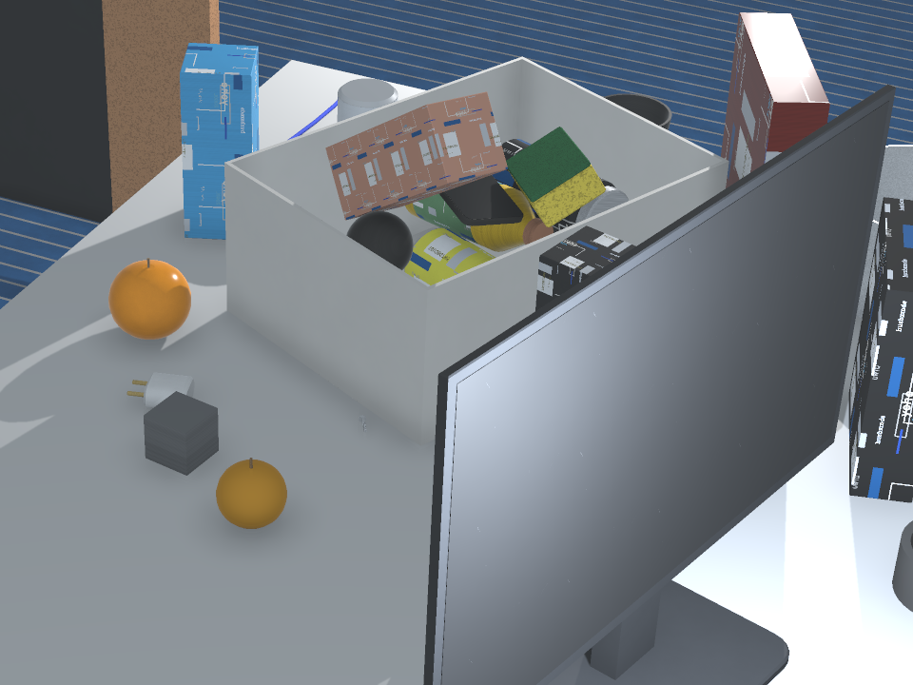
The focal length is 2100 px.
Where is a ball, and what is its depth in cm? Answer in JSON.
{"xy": [384, 237], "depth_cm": 201.9}
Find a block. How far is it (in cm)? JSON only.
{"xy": [181, 433], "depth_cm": 188.1}
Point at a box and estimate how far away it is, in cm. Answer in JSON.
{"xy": [885, 366], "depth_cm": 184.4}
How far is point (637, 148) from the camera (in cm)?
218.5
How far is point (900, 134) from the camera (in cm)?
439.1
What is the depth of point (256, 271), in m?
2.07
